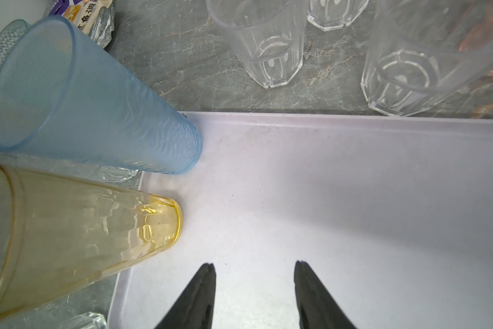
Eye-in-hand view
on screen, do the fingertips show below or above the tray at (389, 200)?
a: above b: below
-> b
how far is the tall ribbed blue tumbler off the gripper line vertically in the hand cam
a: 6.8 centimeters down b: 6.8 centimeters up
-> b
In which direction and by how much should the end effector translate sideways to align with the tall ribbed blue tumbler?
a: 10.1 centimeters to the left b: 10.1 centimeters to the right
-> a
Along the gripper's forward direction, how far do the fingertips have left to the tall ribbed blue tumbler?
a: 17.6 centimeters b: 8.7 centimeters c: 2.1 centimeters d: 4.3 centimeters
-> d
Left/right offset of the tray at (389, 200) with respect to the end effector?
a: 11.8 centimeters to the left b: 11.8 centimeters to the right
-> b
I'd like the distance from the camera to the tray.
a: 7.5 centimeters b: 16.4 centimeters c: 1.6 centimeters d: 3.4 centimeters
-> b
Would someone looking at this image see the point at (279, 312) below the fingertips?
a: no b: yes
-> b
